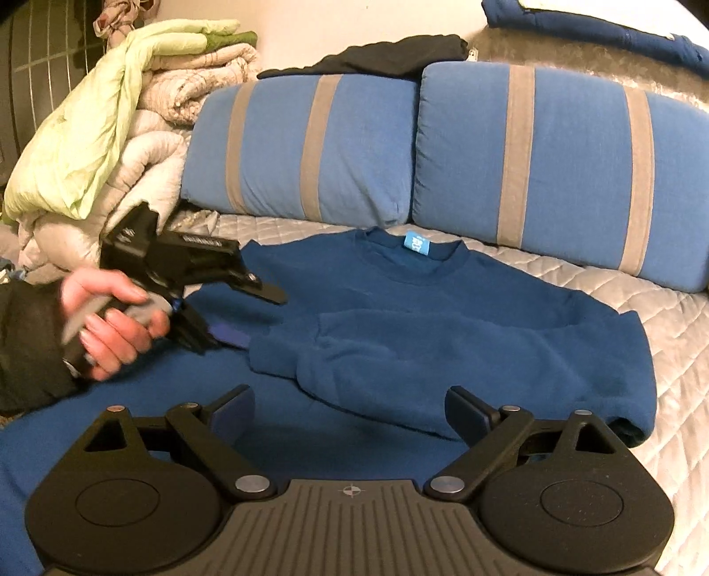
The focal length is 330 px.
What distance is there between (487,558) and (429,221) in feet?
1.898

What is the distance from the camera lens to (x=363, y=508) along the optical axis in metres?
0.052

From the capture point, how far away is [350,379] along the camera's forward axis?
297 millimetres

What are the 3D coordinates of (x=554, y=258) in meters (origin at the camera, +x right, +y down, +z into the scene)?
(0.322, -0.083, 0.459)

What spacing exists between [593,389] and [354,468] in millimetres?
221

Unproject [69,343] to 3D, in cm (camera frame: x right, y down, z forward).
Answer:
(-25.1, 2.9, 21.7)

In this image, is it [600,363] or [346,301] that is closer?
[600,363]

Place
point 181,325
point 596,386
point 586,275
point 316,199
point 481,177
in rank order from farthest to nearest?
point 316,199, point 481,177, point 586,275, point 181,325, point 596,386

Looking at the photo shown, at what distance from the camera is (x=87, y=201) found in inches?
19.12

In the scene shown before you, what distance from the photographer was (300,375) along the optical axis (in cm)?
29.8

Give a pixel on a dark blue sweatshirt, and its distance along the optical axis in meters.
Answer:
(443, 318), 0.335 meters

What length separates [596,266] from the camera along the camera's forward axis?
0.416 meters

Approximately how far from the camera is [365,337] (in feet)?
1.158

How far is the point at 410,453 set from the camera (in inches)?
8.91

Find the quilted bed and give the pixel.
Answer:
(642, 310)

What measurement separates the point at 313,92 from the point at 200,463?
2.266ft

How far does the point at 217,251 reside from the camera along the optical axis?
272mm

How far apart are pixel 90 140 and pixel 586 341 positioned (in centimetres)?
87.5

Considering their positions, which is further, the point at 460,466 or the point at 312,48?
the point at 312,48
